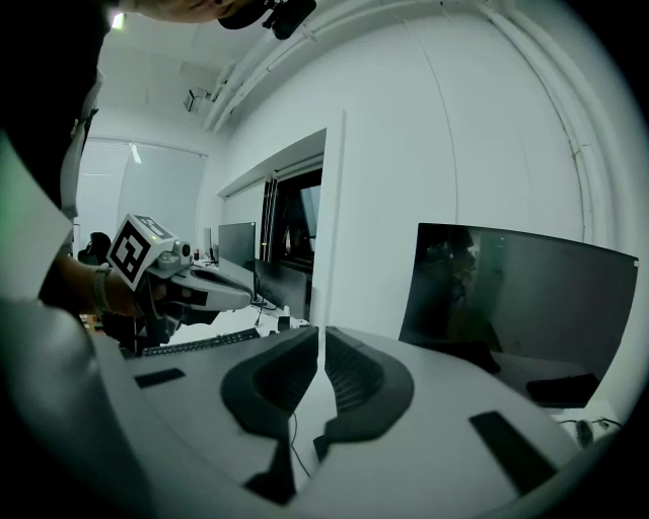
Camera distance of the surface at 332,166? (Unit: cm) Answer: 67.5
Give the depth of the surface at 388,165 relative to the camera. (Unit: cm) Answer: 52.4
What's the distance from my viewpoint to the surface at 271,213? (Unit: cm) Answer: 134.0
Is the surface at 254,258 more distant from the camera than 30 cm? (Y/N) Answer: Y
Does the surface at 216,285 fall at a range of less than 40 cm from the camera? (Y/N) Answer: Y
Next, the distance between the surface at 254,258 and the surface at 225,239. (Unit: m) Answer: 0.414
